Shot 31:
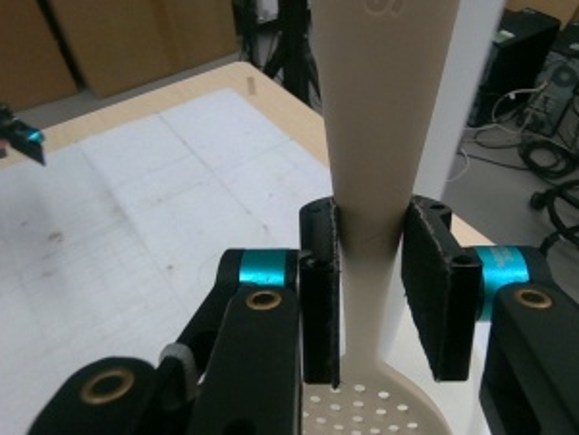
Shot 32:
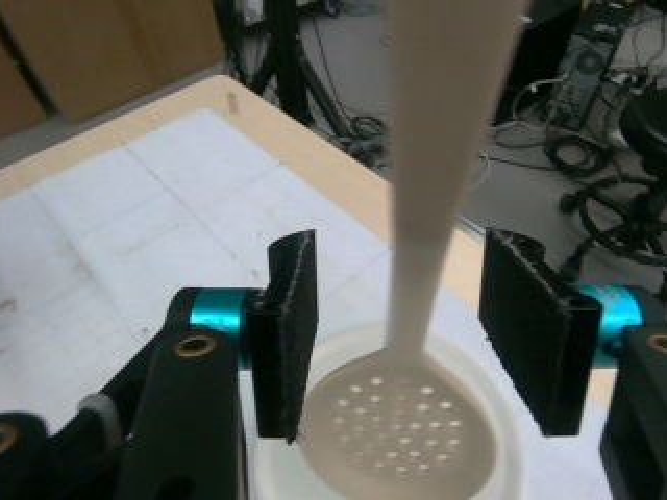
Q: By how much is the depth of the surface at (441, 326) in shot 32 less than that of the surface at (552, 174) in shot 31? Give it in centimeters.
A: 105.0 centimetres
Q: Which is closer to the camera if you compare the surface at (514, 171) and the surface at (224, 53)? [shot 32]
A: the surface at (514, 171)
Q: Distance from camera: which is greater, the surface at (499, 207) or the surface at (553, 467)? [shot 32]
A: the surface at (499, 207)
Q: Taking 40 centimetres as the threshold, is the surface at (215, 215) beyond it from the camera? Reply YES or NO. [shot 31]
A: YES
